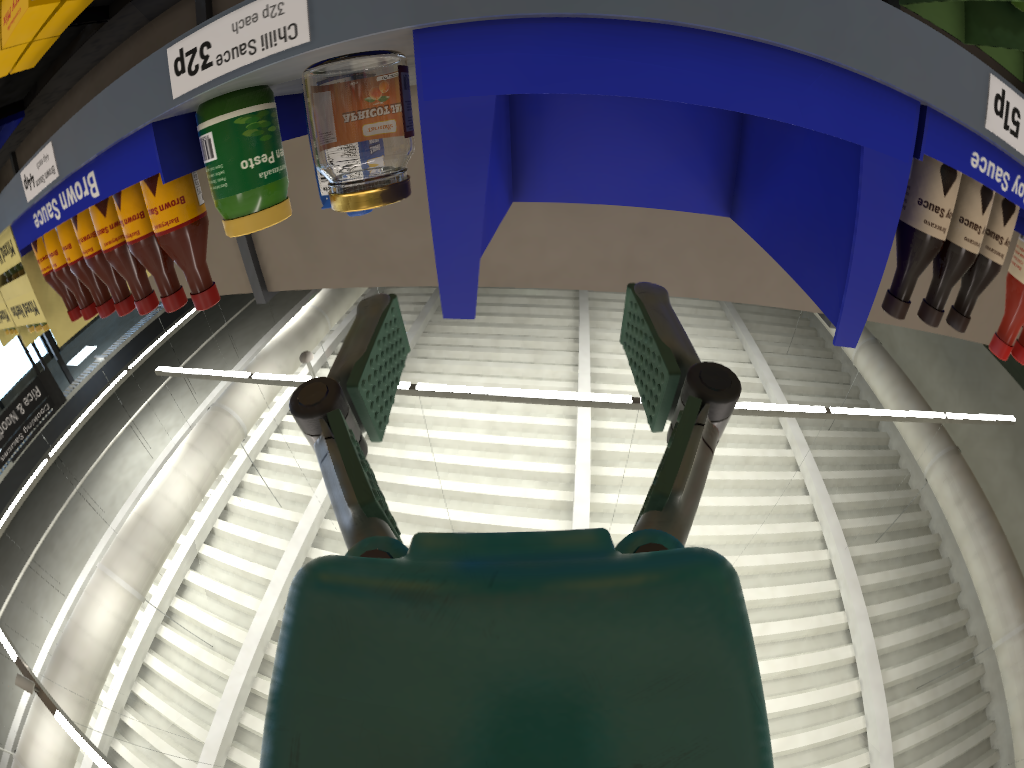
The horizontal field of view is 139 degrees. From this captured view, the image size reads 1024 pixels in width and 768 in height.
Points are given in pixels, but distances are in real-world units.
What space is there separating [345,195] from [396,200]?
3.5 centimetres

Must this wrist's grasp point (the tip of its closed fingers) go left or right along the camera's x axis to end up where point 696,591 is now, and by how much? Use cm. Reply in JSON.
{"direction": "right", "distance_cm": 2.5}

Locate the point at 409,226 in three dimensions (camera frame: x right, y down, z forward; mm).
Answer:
(-187, -287, 716)

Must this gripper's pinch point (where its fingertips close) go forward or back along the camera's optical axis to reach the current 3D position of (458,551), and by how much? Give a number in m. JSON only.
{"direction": "back", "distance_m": 0.074}

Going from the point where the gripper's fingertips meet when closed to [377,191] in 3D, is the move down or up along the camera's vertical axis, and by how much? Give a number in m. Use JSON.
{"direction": "up", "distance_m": 0.108}

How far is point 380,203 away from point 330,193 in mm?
40

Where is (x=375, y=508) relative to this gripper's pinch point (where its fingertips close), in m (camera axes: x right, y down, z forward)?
(-0.028, 0.043, -0.055)

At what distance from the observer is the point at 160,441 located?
18.856ft

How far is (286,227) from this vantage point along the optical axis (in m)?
0.738

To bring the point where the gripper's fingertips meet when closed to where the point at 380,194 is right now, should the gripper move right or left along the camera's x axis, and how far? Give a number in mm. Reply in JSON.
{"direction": "left", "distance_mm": 87}

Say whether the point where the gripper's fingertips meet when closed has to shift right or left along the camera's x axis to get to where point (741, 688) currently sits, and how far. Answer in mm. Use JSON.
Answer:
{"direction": "right", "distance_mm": 29}

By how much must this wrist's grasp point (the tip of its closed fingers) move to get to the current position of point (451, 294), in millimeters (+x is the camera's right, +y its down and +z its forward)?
(-36, -35, 110)

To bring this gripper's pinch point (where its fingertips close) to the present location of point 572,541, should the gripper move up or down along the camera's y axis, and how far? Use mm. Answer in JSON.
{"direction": "down", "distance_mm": 42}

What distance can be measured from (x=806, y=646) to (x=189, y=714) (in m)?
6.526

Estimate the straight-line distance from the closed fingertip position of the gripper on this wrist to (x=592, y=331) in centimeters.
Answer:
769.8

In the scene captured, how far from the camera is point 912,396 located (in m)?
3.366

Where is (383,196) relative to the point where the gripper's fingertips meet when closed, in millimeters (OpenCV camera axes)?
(-85, -106, 115)

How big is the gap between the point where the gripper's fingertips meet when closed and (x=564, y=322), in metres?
8.051

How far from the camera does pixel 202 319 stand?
9.483 meters

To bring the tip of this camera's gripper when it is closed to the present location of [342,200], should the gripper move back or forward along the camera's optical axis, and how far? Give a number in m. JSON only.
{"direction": "forward", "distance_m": 0.112}
